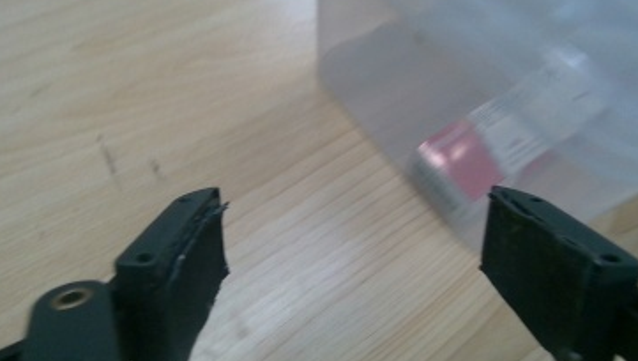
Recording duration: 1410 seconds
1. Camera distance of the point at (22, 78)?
around 23.6 centimeters
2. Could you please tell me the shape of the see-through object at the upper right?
It looks roughly rectangular, like a box with straight sides.
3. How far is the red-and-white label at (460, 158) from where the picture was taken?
around 19.2 centimeters
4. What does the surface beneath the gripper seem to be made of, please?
It seems to be made of light-coloured wood or a wood-effect material.
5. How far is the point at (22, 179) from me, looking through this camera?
around 20.2 centimeters
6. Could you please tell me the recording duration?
1410 seconds
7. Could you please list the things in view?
I can see a translucent container with a red-and-white item inside, a light wooden surface, and two black gripper fingers.
